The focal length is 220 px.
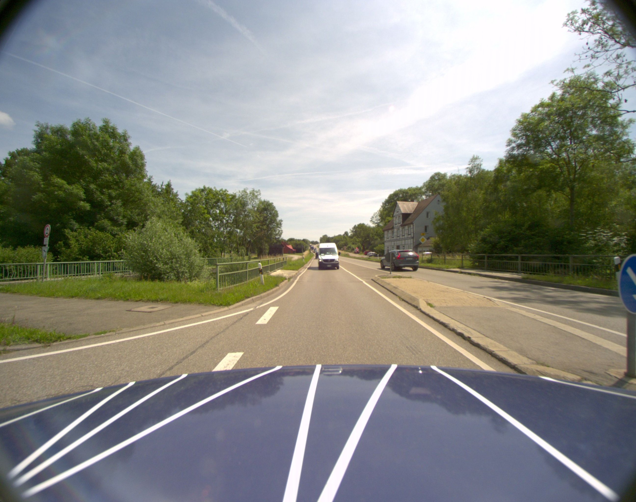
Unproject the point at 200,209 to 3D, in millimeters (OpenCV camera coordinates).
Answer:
(-16383, -6111, 30882)

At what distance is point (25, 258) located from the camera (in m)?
14.0

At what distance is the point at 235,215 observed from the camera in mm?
34898

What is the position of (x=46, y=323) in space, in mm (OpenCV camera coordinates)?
(-6270, 1617, 5126)

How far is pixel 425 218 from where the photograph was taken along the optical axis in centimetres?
4754

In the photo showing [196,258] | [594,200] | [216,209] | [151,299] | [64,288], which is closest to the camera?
[151,299]

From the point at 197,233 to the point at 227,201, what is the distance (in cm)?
922

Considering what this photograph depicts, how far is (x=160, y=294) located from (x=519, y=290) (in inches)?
530

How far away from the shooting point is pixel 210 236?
1150 inches

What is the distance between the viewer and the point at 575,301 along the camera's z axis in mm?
6938

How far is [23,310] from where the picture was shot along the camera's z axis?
642cm

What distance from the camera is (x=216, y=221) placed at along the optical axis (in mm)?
38141

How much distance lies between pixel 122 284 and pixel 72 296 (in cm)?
136

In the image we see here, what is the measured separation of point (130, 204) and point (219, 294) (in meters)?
23.8

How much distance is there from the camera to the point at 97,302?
739 cm

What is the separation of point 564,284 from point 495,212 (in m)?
21.1

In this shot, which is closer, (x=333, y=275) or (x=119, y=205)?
(x=333, y=275)

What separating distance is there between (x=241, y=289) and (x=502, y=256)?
1748 centimetres

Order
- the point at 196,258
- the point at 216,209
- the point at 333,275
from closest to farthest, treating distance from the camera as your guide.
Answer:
the point at 196,258 < the point at 333,275 < the point at 216,209

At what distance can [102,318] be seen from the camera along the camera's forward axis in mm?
5631

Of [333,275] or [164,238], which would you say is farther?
[333,275]

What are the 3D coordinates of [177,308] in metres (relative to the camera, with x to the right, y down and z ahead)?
(-4.19, 1.62, 6.59)

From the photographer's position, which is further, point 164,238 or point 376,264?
point 376,264
